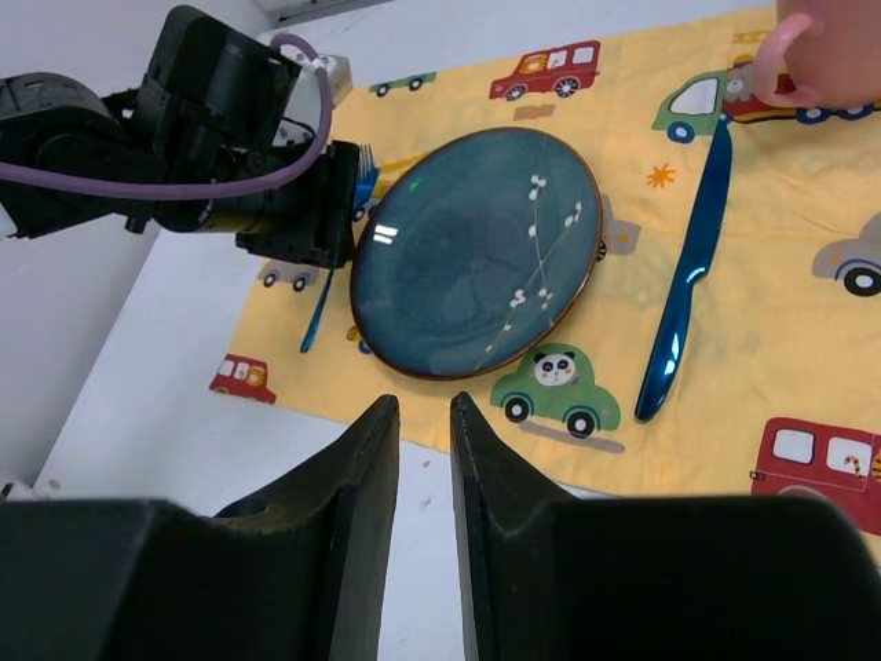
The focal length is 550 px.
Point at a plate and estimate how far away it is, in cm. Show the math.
Position in the image: (475, 255)
Endpoints: (374, 354), (576, 152)
Size in pixels = sqrt((576 - 374)**2 + (354 - 152)**2) = 286 px
Real size ~ 21.0 cm
Distance from the camera = focal length * real size / size in pixels = 550 * 21.0 / 286 = 40.4 cm
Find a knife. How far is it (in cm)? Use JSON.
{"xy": [684, 282], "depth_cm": 34.1}
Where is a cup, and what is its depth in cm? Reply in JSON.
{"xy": [826, 48], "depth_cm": 28.7}
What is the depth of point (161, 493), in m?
0.53
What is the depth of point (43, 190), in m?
0.26
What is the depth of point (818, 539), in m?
0.03
